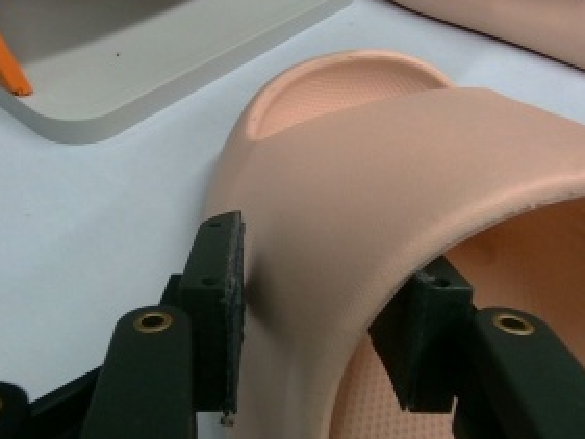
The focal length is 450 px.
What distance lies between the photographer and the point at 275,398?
8.0 cm

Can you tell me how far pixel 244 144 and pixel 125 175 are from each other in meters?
0.048

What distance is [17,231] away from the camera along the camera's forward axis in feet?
0.471

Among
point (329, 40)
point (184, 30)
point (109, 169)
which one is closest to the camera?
point (109, 169)

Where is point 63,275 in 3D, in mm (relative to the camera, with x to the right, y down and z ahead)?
(-72, 18, 137)

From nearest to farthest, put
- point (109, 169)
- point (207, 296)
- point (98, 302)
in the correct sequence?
point (207, 296), point (98, 302), point (109, 169)

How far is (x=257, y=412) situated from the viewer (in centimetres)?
8.5

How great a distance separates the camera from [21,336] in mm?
122

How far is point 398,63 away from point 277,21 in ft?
0.297

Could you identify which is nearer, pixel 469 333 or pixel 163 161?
pixel 469 333

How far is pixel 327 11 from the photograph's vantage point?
0.923ft

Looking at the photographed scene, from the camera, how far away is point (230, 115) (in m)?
0.201

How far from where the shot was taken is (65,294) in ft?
0.436

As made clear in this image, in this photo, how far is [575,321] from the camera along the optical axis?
0.132 meters

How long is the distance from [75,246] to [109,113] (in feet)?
0.190

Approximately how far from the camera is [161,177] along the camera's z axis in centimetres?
17.0

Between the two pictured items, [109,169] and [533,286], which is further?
[109,169]

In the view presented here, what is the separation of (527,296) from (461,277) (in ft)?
0.284

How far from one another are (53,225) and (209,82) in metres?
0.103

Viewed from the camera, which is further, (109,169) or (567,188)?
(109,169)

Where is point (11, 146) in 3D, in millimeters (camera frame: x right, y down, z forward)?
(-110, -28, 168)

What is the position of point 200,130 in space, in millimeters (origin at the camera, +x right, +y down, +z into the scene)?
(-39, -38, 191)

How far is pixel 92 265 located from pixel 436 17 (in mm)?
274
